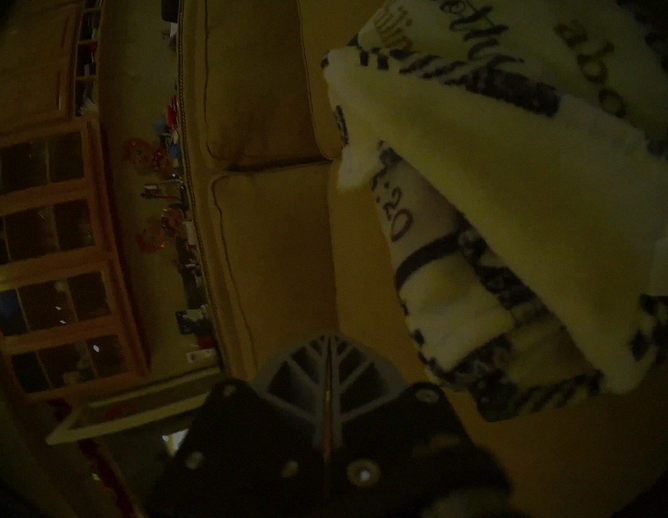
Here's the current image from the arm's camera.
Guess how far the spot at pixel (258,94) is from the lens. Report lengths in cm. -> 60.7 cm
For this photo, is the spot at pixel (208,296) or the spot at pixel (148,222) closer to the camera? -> The spot at pixel (208,296)
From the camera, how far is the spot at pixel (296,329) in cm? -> 70.9 cm
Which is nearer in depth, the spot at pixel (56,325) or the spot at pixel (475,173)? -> The spot at pixel (475,173)
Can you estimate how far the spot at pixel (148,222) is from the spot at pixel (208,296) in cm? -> 142.8 cm
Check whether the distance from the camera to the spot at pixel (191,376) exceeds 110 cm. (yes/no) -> Yes
